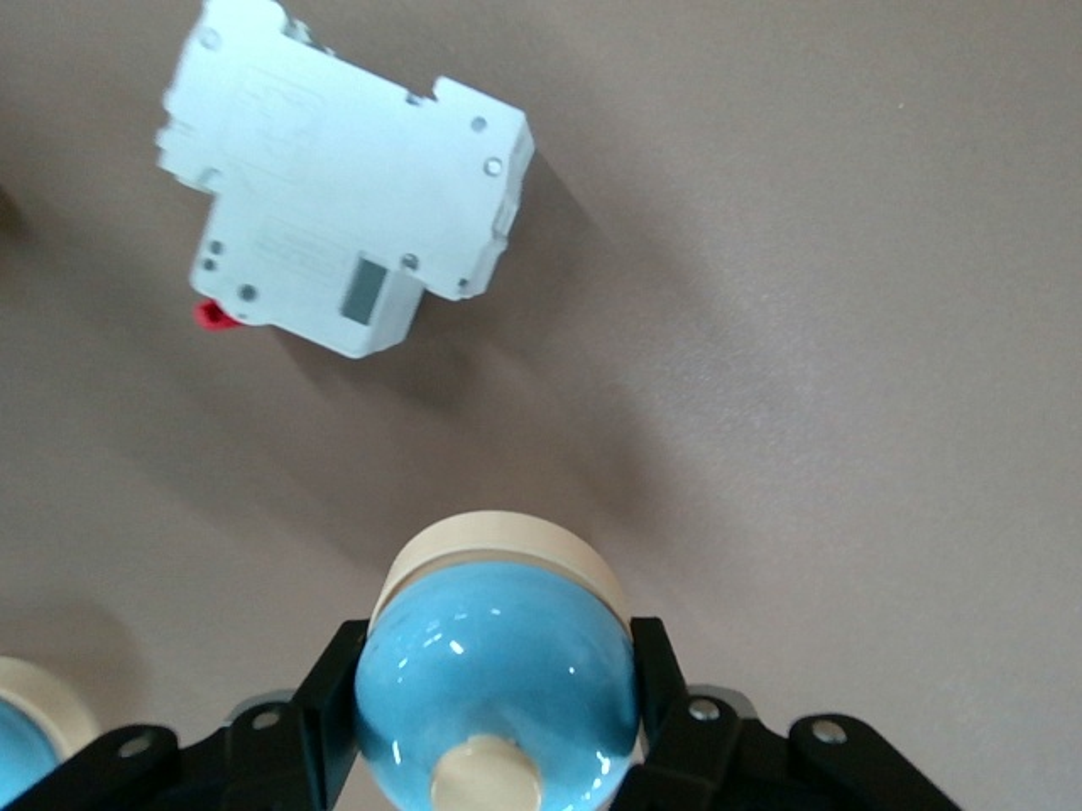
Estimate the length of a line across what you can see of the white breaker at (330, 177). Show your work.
True size ≈ 6.1 cm
Opposite edges: (266, 322), (376, 76)
Size in pixels = sqrt((376 - 266)^2 + (322 - 76)^2) = 269 px
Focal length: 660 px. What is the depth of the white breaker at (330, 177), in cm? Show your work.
Distance from the camera = focal length * true size / size in pixels = 660 * 6.1 / 269 = 15.0 cm
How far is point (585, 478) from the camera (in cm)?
19.2
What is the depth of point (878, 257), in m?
0.176
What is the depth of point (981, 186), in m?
0.171
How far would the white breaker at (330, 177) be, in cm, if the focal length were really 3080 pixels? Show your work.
Distance from the camera = focal length * true size / size in pixels = 3080 * 6.1 / 269 = 69.8 cm
